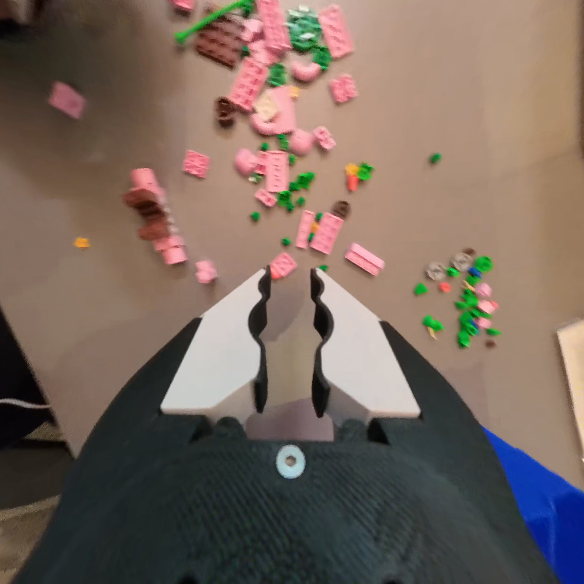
<question>Say how far pixel (x=243, y=48) is from pixel (x=146, y=96). Use metres. No need to be exact. Leave out the unit.</question>
<answer>0.08</answer>
<question>how far between pixel (x=300, y=157) and pixel (x=383, y=308)
Use metres. No need to be exact. Leave out the unit.</question>
<answer>0.16</answer>
<question>what is distance of pixel (x=383, y=308) to the camera
Use metres. No need to be exact. Leave out the unit.</question>
<answer>0.24</answer>
<question>Which one is closer to the lens, pixel (x=268, y=422) or pixel (x=146, y=96), in this image?</question>
<answer>pixel (x=146, y=96)</answer>
<question>Estimate how far from the lens pixel (x=241, y=199) is. Use metres. No need to be exact. Leave out the unit.</question>
<answer>0.21</answer>
<question>Could you estimate how far pixel (x=300, y=157) is from the camera? Use metres. No need to be exact. Leave out the unit.</question>
<answer>0.21</answer>
<question>Judge whether pixel (x=243, y=48) lies more than 0.1 meters away from the camera. Yes or no?</question>
<answer>Yes</answer>
<question>Pixel (x=398, y=287) from pixel (x=268, y=422), distance? Use metres. No need to be exact. Leave out the unit.</question>
<answer>0.19</answer>
